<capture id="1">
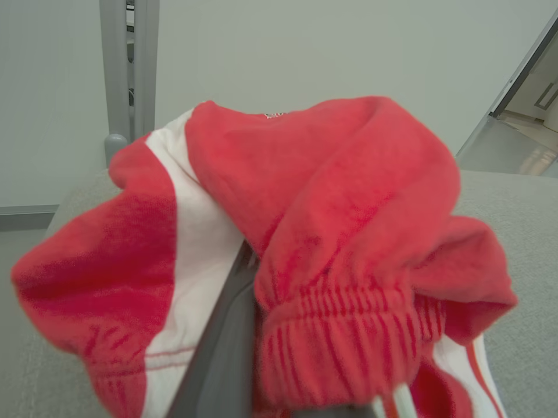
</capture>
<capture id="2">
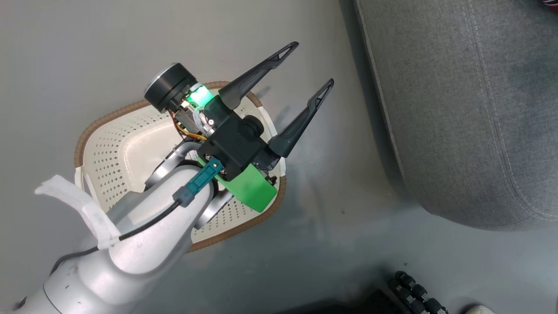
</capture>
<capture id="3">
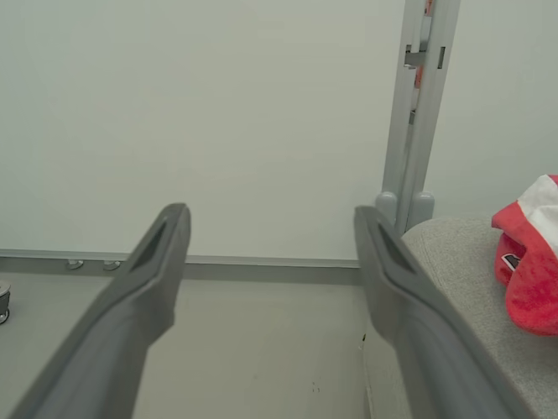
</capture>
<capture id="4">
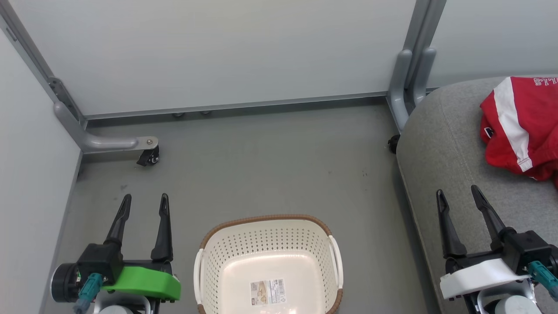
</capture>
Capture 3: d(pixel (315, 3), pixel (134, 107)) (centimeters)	34
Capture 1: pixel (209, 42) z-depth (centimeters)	44
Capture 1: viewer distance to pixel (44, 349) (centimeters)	13
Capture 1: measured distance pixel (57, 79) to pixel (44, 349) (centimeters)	43
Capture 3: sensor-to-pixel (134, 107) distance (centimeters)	68
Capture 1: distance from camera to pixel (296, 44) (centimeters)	50
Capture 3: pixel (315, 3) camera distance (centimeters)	60
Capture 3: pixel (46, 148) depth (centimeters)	72
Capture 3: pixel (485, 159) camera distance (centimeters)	71
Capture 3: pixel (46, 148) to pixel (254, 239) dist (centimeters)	42
